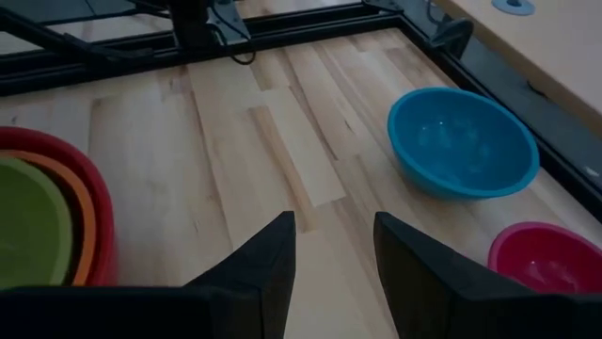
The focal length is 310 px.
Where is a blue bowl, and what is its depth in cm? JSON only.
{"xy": [465, 147], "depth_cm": 36.9}
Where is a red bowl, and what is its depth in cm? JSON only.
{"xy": [542, 255], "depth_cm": 28.4}
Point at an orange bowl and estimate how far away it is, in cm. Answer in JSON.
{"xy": [71, 186], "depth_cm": 21.9}
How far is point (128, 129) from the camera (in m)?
0.385
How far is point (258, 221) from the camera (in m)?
0.319
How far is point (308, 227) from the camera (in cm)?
31.8
